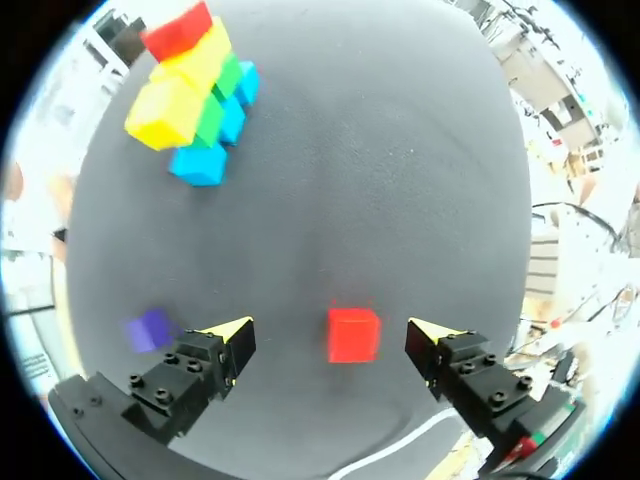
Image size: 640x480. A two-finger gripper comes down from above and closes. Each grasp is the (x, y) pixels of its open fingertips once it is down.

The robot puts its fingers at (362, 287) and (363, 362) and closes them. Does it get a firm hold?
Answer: Yes

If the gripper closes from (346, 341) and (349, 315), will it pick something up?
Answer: No

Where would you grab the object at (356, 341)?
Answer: [[313, 328], [380, 327]]

